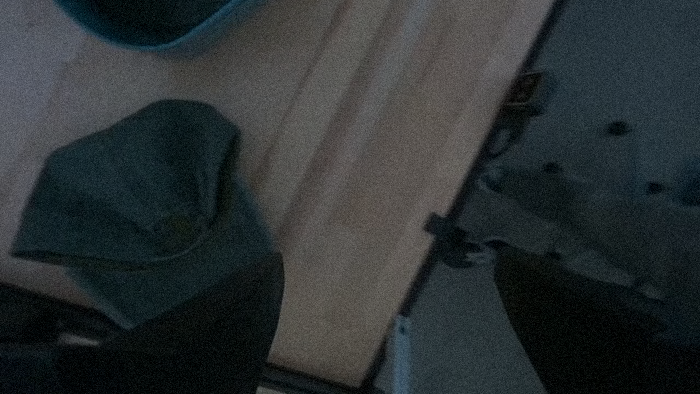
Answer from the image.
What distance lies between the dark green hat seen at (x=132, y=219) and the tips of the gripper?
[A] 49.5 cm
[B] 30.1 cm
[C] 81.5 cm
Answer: [B] 30.1 cm
